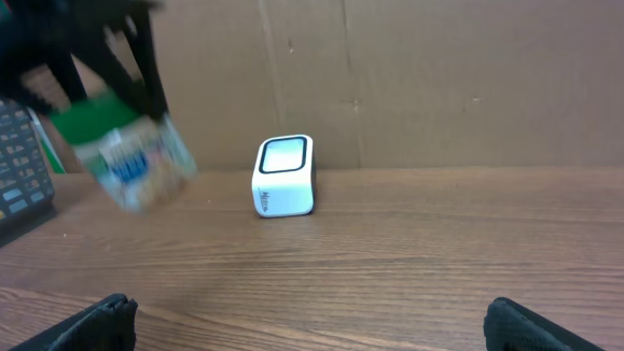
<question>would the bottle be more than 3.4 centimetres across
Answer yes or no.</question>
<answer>Yes.</answer>
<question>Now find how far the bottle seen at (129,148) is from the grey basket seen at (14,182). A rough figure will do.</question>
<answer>Around 52 centimetres.</answer>
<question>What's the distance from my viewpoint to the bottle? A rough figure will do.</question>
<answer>Around 23 centimetres.</answer>
